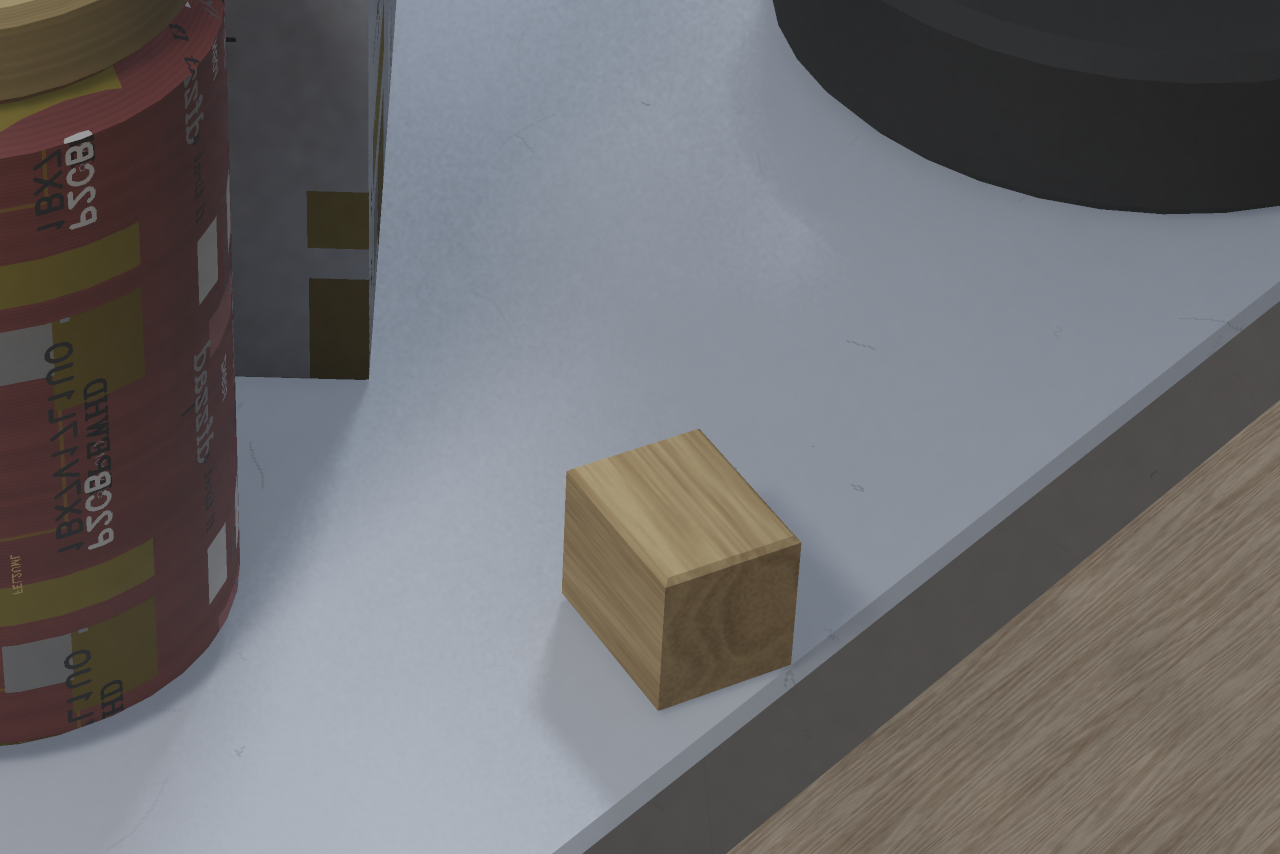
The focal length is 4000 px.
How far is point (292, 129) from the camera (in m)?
0.645
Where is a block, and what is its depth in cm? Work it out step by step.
Position in the image: (680, 568)
Opposite edges: (640, 448), (723, 687)
Apparent size = sqrt((723 - 640)^2 + (687 - 448)^2) = 253 px
True size: about 3.9 cm
Depth = focal length * true size / apparent size = 4000 * 3.9 / 253 = 61.7 cm
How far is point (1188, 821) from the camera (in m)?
1.930
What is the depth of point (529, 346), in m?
0.688
